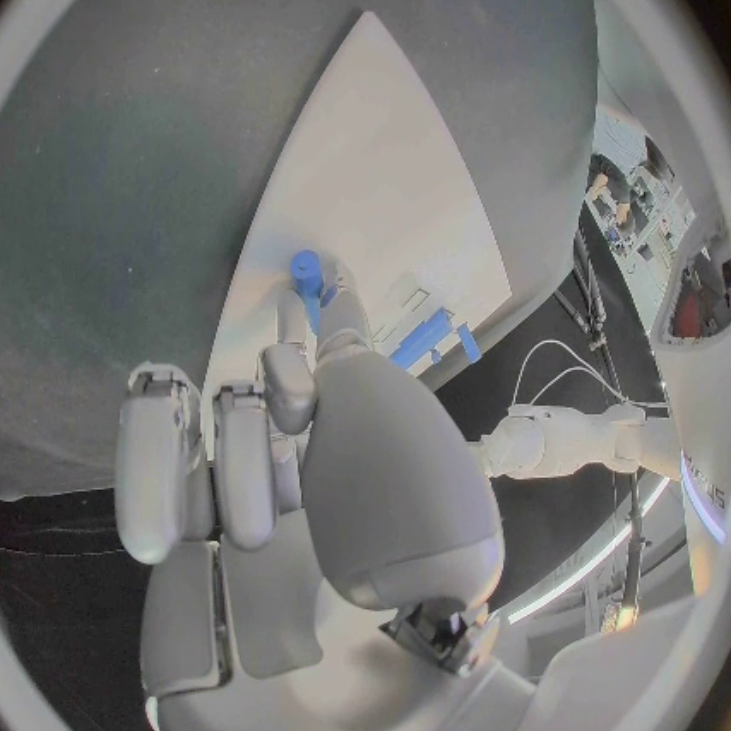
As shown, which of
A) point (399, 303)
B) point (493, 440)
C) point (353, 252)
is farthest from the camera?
point (493, 440)

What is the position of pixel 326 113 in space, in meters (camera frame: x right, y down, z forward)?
(-0.011, -0.069, 0.061)

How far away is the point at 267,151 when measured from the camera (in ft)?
0.212

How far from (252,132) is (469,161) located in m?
0.111

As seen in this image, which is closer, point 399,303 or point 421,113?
point 421,113

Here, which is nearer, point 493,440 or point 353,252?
point 353,252

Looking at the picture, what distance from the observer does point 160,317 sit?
8.7cm

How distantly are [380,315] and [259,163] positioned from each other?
12.1 centimetres

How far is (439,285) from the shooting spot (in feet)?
0.638

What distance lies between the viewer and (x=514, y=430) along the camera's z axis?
359mm

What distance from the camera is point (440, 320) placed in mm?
188

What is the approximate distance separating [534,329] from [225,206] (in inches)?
32.86

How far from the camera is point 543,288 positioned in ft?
1.490

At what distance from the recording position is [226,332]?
0.389 ft

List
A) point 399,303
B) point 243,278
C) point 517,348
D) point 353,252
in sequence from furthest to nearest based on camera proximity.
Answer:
point 517,348, point 399,303, point 353,252, point 243,278

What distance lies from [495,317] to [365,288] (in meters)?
0.359

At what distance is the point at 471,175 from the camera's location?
0.113 m

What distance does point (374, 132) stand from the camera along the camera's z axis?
7.3cm

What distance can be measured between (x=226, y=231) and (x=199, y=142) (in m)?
0.034

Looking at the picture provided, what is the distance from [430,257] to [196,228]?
0.143 m

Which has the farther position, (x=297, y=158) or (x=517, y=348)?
(x=517, y=348)

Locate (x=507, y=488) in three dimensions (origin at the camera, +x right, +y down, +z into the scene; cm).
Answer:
(63.2, 42.5, 87.0)

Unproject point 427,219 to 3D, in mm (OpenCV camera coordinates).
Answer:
(38, -68, 126)
